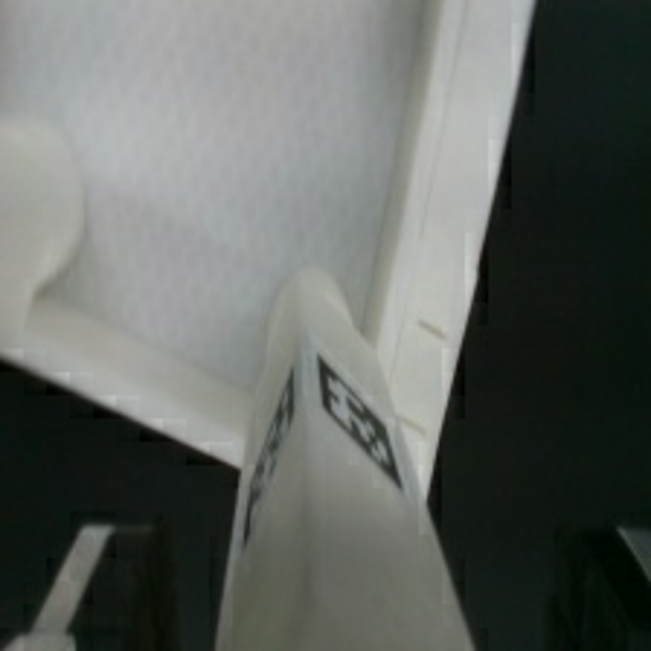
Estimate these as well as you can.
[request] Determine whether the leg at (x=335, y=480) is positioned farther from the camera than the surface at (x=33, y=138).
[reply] No.
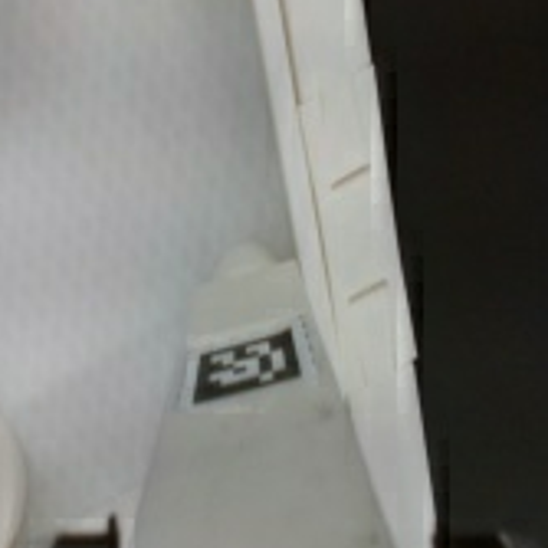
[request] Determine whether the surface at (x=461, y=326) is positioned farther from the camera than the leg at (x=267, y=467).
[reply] Yes.
